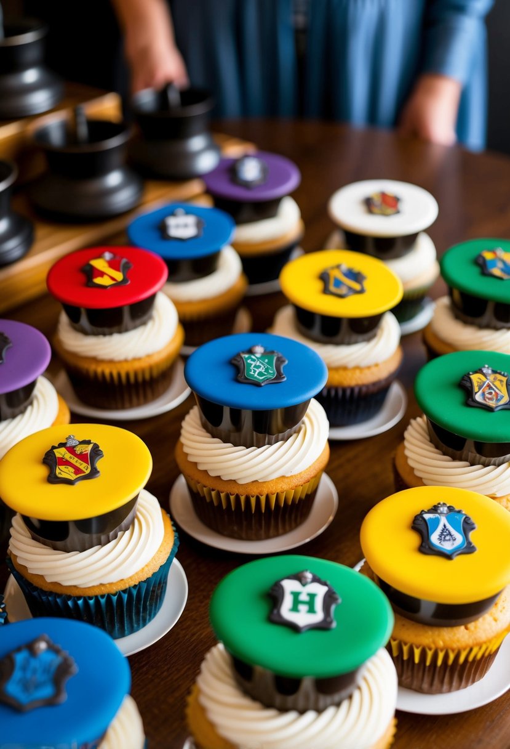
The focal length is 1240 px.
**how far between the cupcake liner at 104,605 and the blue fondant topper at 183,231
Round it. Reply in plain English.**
Approximately 10 in.

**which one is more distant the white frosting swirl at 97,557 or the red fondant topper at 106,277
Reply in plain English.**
Farther: the red fondant topper

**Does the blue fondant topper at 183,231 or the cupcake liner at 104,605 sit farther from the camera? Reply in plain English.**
It's the blue fondant topper.

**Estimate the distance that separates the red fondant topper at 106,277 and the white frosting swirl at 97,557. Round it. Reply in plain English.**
~7 in

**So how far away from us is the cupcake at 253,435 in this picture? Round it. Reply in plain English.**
Its depth is about 23 in.

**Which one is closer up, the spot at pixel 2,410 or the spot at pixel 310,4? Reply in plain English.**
Closer: the spot at pixel 2,410

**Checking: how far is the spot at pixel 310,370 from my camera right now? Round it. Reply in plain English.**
24 in from the camera.

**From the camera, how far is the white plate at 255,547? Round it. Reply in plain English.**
Maybe 24 in.

